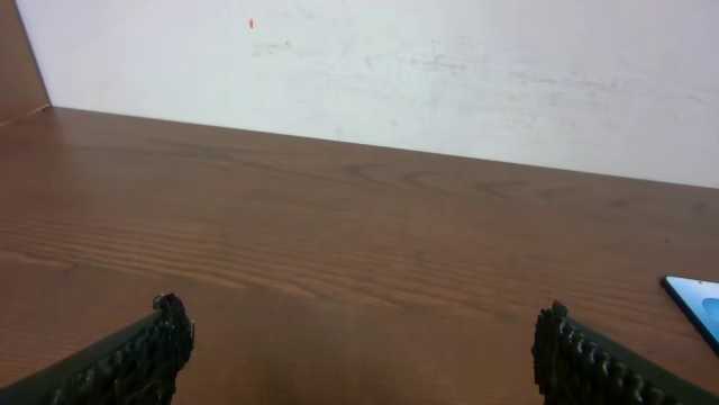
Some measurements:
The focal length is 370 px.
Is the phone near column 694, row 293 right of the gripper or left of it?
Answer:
Right.
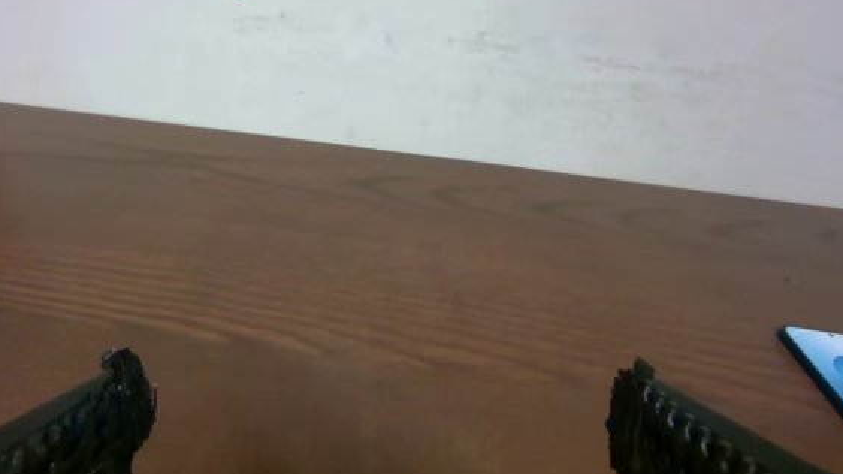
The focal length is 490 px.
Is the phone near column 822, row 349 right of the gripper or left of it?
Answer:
Right.
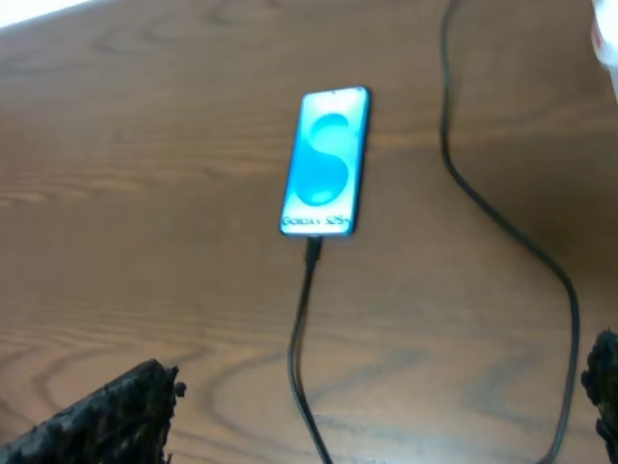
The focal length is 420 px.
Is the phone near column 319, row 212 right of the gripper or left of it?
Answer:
Left.
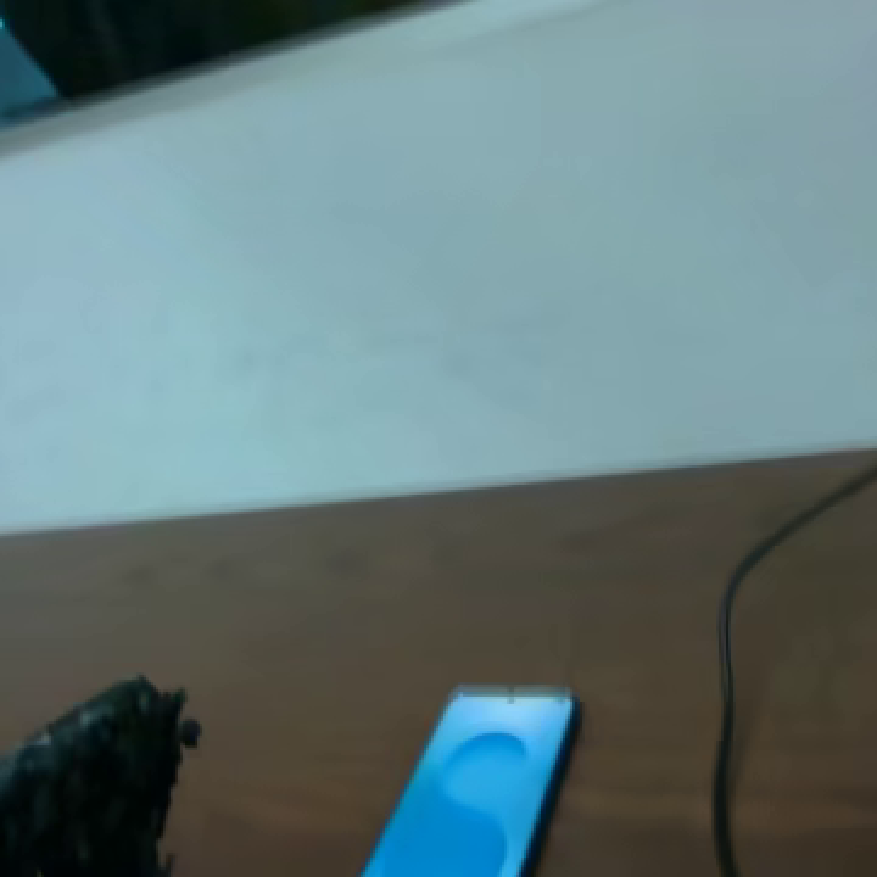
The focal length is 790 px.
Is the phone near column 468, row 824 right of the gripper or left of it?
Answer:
Left.
